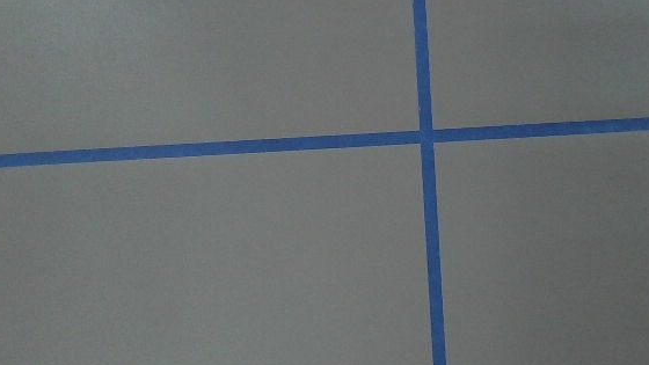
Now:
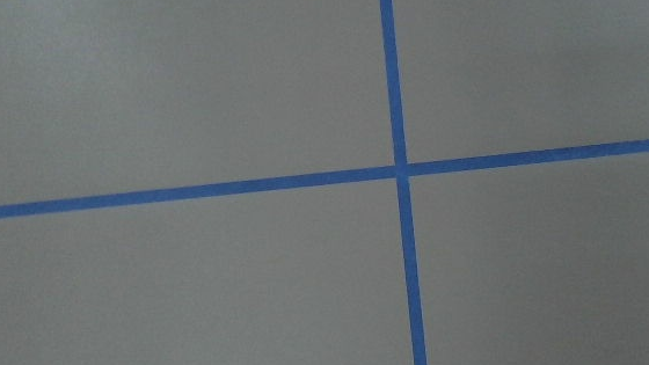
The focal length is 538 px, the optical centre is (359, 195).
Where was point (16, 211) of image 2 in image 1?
[23, 162]
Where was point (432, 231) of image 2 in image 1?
[456, 201]
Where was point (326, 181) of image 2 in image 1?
[347, 144]
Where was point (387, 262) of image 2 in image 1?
[407, 231]
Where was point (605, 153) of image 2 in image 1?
[639, 128]
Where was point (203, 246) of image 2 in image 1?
[216, 206]
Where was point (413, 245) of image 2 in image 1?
[434, 214]
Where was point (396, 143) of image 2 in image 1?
[422, 107]
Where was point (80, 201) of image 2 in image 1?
[90, 154]
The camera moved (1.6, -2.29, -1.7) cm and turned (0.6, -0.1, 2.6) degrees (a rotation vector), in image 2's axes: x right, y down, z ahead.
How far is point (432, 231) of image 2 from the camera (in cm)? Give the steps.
In image 1: (456, 201)
Lens distortion: small
Corrected for the turn = (456, 201) rotated by (-0.6, 0.1, -2.6) degrees = (457, 202)
Disparity in y = 202 - 231 = -29 px
Pixels from centre = 202 - 195 = 7 px
Depth = (focal length * move down - pixels from centre * move ahead) / disparity = (538 * (-2.29) - 7 * (-1.7)) / (-29) = (-1232.02 - (-11.9)) / (-29) = -1220.12 / (-29) = 42.1 cm
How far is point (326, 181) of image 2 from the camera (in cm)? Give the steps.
In image 1: (347, 144)
Lens distortion: small
Corrected for the turn = (347, 144) rotated by (-0.6, 0.1, -2.6) degrees = (346, 150)
Disparity in y = 150 - 181 = -31 px
Pixels from centre = 150 - 195 = -45 px
Depth = (focal length * move down - pixels from centre * move ahead) / disparity = (538 * (-2.29) - (-45) * (-1.7)) / (-31) = (-1232.02 - 76.5) / (-31) = -1308.52 / (-31) = 42.2 cm
